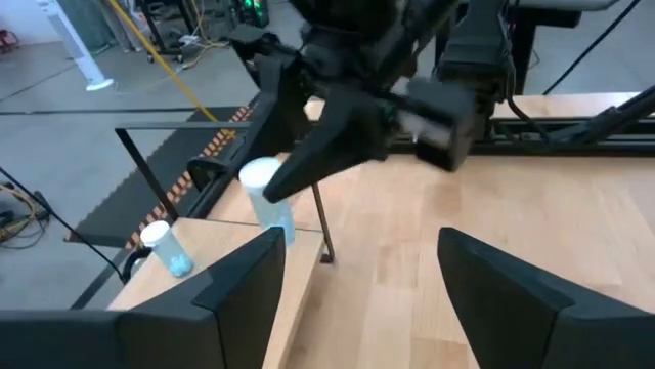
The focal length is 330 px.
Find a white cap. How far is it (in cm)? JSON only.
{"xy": [156, 231], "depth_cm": 31.0}
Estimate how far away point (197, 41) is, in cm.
389.8
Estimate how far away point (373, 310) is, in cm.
32.9
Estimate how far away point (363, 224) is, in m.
0.415
